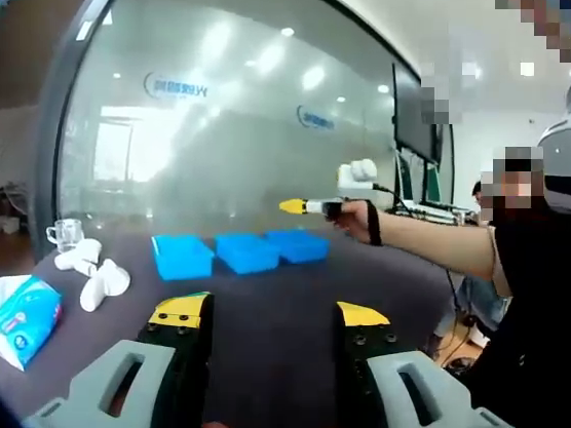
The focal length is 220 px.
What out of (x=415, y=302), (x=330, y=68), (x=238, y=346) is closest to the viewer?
(x=238, y=346)

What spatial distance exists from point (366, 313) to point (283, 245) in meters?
0.519

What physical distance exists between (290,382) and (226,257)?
1.205 feet

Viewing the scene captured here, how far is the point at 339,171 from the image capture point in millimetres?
409

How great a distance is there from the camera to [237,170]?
0.776 meters

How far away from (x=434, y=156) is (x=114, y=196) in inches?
55.51

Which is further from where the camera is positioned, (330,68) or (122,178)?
(330,68)

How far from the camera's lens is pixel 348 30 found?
1.001 m

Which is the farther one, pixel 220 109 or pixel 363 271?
pixel 220 109

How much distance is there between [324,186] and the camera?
1009mm

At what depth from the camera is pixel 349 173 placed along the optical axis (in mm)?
400

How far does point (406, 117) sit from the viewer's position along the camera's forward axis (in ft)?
2.395

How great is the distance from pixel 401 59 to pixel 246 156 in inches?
69.19

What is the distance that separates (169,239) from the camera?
503mm

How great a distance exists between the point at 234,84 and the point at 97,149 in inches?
22.02

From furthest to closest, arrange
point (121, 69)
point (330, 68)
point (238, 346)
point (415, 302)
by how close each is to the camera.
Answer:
1. point (330, 68)
2. point (121, 69)
3. point (415, 302)
4. point (238, 346)

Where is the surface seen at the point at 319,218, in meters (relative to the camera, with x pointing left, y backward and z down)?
(-0.162, -1.020, 0.019)

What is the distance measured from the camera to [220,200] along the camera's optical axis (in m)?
0.755

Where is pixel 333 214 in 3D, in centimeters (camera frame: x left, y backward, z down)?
(-9.2, -41.5, 0.0)

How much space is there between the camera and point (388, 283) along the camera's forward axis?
0.471m

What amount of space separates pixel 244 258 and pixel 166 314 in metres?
0.397

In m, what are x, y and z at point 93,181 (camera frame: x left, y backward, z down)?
(0.619, -0.496, -0.103)
